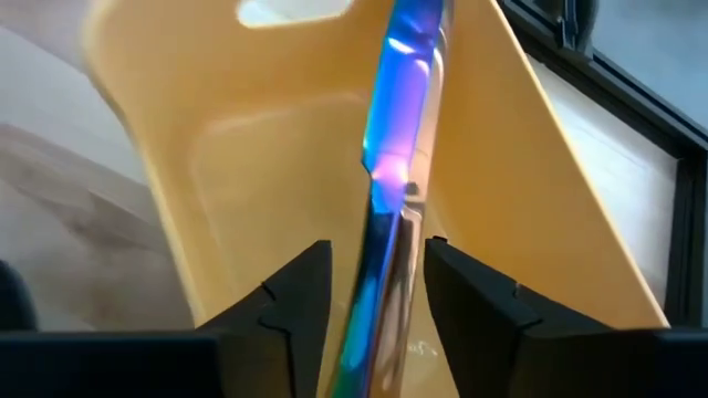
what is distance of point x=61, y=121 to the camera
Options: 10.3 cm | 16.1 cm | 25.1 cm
16.1 cm
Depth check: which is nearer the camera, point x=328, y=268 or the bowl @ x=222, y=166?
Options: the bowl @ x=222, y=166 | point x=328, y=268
point x=328, y=268
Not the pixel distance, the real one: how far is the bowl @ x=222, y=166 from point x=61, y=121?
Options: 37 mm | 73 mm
73 mm
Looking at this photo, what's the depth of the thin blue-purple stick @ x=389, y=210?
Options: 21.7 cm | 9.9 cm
9.9 cm
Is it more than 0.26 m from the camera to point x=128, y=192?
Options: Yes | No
No
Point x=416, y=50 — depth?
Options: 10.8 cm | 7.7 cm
10.8 cm
